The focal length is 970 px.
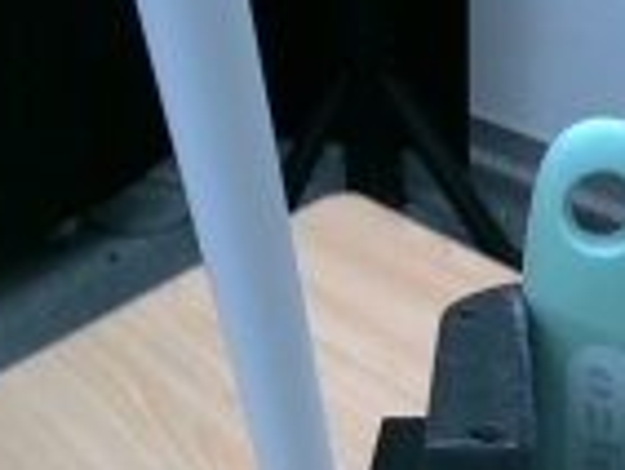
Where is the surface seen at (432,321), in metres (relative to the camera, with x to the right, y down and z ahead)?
(0.080, 0.057, 0.631)

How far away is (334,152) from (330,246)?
4.396 ft

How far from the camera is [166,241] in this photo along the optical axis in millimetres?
1852

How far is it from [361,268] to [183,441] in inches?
7.28

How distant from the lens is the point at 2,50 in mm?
1583

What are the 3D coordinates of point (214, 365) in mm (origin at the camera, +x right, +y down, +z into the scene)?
(-58, 82, 623)

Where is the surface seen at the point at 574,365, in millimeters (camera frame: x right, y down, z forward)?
(28, 14, 101)

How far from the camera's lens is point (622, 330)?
0.096 metres

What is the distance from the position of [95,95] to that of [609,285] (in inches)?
66.35

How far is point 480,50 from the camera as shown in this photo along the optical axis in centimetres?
186.8

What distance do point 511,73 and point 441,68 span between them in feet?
0.448

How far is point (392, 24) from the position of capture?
1740 millimetres

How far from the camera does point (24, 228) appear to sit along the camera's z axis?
1.724m

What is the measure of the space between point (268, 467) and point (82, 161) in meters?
1.583

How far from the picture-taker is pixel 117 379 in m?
0.627

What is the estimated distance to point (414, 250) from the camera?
0.701 meters

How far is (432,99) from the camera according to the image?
1.869 metres

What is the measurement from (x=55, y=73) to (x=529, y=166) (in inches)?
33.82
